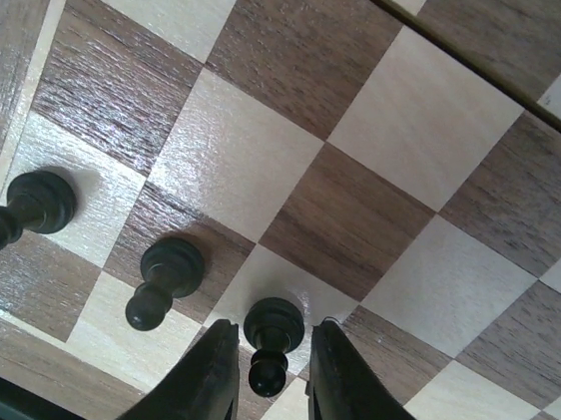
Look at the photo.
Out of pixel [189, 307] and pixel [285, 73], which is closer in? Tell me briefly. Answer: That's pixel [285, 73].
Estimate, in the real 3D scene, the distance from pixel [302, 280] to pixel [285, 73]. A rough figure will do. Tell me briefly. Answer: Roughly 2 in in a straight line.
Pixel [284, 237] is how far from pixel [318, 146]? A rough figure will do. Tell me briefly. Answer: Looks like 1 in.
What's the camera depth reading for pixel [218, 402]? A rough figure will do. Tell me briefly. Answer: Approximately 3 in.
What's the straight distance from pixel [189, 307] over to pixel [243, 244]? A rough figure will do. Tell me briefly. Answer: Close to 1 in.
